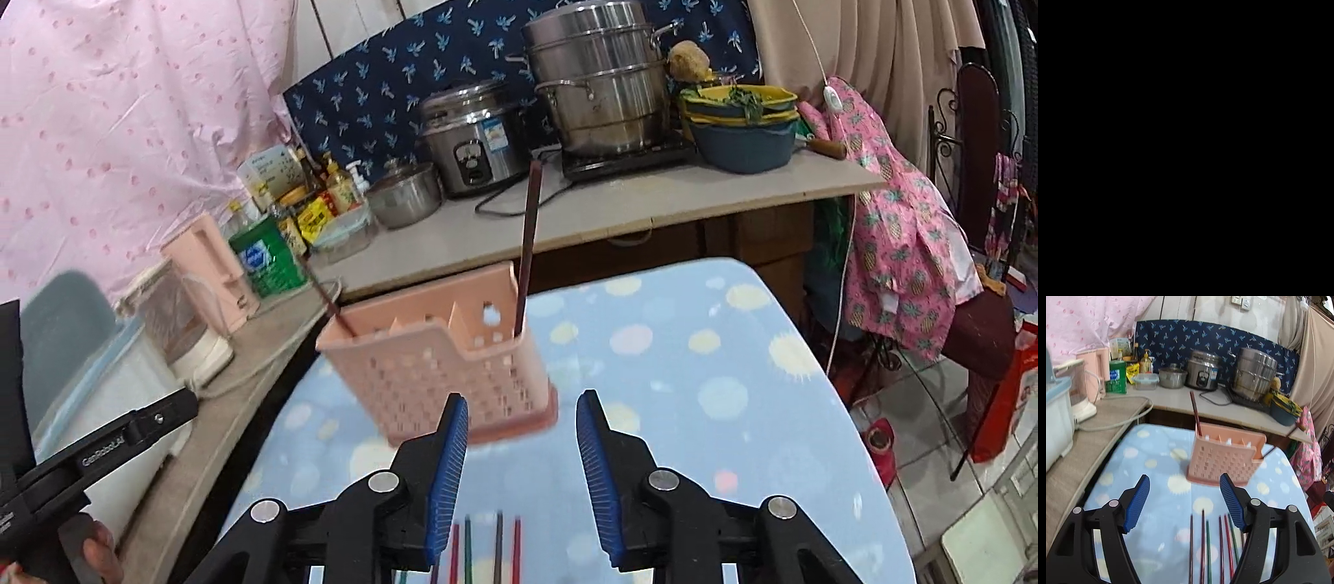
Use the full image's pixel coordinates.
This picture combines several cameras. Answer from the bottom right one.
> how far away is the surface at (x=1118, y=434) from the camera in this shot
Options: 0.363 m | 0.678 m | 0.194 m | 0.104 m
0.363 m
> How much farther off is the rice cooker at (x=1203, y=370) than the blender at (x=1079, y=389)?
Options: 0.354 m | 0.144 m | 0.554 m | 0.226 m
0.354 m
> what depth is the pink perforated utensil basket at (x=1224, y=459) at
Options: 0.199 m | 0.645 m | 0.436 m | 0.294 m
0.294 m
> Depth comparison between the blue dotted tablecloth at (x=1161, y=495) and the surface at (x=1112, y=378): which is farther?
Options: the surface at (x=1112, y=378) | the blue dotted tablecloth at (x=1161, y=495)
the surface at (x=1112, y=378)
